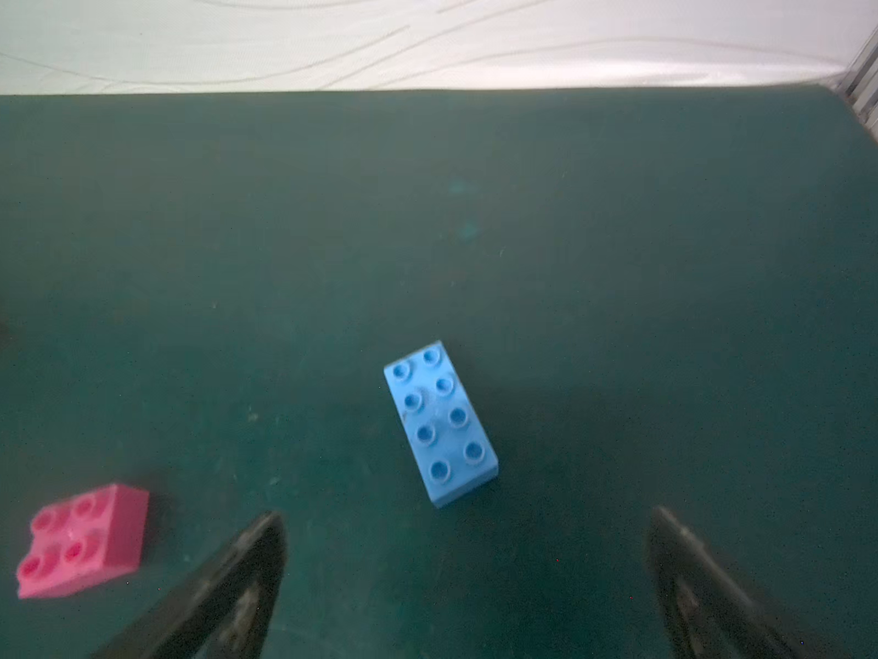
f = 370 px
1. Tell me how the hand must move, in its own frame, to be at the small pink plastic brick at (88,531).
161 millimetres left, then 60 millimetres down, then 43 millimetres forward
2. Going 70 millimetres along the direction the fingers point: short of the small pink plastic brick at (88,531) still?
No
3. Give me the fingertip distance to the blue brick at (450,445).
Around 71 millimetres
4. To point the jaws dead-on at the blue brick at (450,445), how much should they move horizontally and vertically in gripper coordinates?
2 millimetres left, then 31 millimetres down
